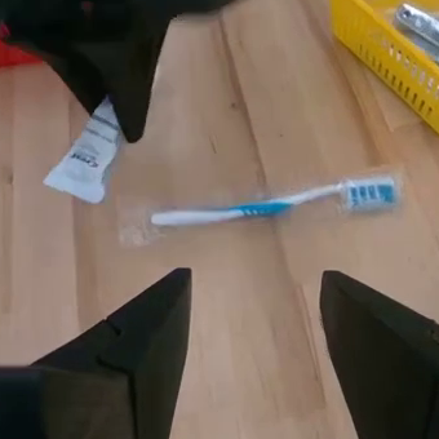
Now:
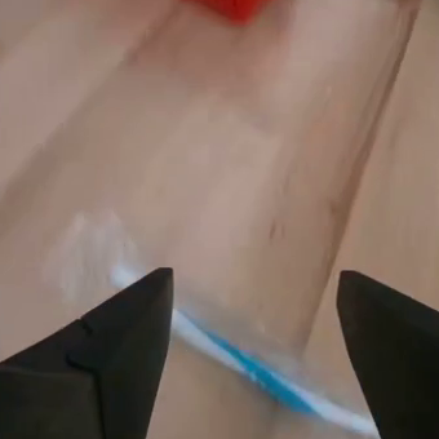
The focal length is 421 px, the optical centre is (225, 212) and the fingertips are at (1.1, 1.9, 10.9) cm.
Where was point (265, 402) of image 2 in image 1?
[261, 220]
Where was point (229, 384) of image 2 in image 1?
[240, 224]
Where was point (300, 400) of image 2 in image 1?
[279, 204]
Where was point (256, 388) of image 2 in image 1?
[252, 216]
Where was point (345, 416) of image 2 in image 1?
[308, 194]
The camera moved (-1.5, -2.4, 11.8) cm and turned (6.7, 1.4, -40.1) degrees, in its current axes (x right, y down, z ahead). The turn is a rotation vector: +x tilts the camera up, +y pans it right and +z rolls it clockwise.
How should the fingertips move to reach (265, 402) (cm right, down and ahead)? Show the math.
In image 1: (261, 220)
Lens distortion: small
Corrected for the turn = (261, 220) rotated by (-6.7, -1.4, 40.1) degrees = (221, 284)
Shift in y = 284 - 402 = -118 px
Pixels from centre = 284 - 212 = 72 px
Depth = (focal length * move down - pixels from centre * move ahead) / shift = (421 * (-2.4) - 72 * 11.8) / (-118) = (-1010.4 - 849.6) / (-118) = -1860 / (-118) = 15.8 cm
Right of the camera = (x - centre x) * depth / focal length = (265 - 225) * 15.8 / 421 = 1.5 cm
Down from the camera = (y - centre y) * depth / focal length = (402 - 212) * 15.8 / 421 = 7.1 cm
From the fingertips = (right, down, depth) - fingertips = (1.5, 7.1, 15.8) - (1.1, 1.9, 10.9) = (0.4, 5.2, 4.9) cm
Would the fingertips close on that exact spot? no
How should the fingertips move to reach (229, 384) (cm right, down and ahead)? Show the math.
In image 1: (240, 224)
Lens distortion: small
Corrected for the turn = (240, 224) rotated by (-6.7, -1.4, 40.1) degrees = (203, 273)
Shift in y = 273 - 384 = -111 px
Pixels from centre = 273 - 212 = 61 px
Depth = (focal length * move down - pixels from centre * move ahead) / shift = (421 * (-2.4) - 61 * 11.8) / (-111) = (-1010.4 - 719.8) / (-111) = -1730.2 / (-111) = 15.6 cm
Right of the camera = (x - centre x) * depth / focal length = (229 - 225) * 15.6 / 421 = 0.1 cm
Down from the camera = (y - centre y) * depth / focal length = (384 - 212) * 15.6 / 421 = 6.4 cm
From the fingertips = (right, down, depth) - fingertips = (0.1, 6.4, 15.6) - (1.1, 1.9, 10.9) = (-1.0, 4.5, 4.7) cm
Would the fingertips close on that exact spot? no
